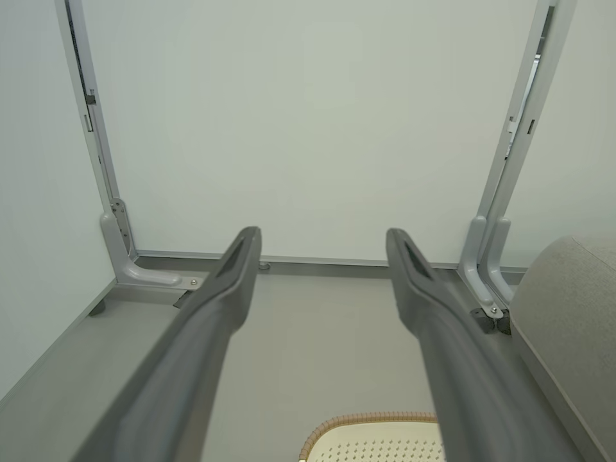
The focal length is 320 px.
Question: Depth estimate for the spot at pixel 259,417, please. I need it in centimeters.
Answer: 59

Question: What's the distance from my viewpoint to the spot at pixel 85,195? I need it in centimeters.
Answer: 65

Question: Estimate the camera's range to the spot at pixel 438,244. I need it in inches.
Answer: 35

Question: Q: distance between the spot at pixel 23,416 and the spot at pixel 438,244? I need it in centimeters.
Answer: 100

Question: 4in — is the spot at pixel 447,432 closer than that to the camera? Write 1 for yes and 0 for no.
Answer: 1

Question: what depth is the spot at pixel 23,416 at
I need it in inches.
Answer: 22

